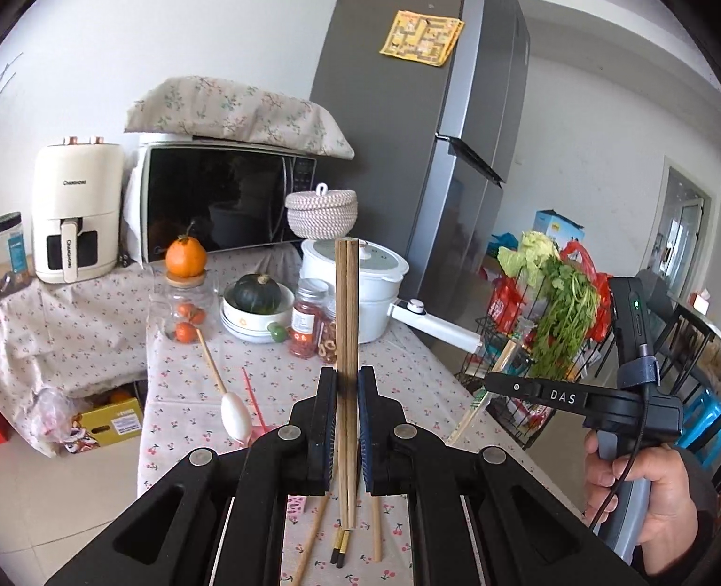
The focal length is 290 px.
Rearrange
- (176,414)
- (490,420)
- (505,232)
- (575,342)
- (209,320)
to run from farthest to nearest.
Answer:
1. (505,232)
2. (209,320)
3. (490,420)
4. (575,342)
5. (176,414)

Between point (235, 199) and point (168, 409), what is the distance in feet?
1.55

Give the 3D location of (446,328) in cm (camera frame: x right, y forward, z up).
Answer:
(17.8, 57.2, -7.3)

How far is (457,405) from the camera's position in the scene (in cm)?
51.0

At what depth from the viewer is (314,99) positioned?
35.77 inches

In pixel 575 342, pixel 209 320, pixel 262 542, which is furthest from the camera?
pixel 209 320

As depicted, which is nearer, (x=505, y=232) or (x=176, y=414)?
(x=176, y=414)

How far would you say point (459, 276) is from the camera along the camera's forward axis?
1201 mm

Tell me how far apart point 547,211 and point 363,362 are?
45.52 inches

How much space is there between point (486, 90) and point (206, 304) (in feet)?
3.20

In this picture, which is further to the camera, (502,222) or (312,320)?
(502,222)

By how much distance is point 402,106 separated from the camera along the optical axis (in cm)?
72.4

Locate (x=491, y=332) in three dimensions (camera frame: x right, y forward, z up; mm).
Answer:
(318, 641, -92)

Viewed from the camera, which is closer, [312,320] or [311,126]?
[312,320]

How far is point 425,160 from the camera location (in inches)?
28.84

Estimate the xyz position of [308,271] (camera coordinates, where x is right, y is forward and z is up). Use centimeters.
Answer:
(-10.6, 57.6, 4.3)

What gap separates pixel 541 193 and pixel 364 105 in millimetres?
2518

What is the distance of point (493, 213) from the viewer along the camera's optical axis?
51.74 inches

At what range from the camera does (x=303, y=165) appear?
69.9cm

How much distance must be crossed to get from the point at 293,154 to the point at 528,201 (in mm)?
2755

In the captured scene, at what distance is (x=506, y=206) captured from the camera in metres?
2.67

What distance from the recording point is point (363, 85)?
2.545 feet

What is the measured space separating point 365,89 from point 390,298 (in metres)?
0.70
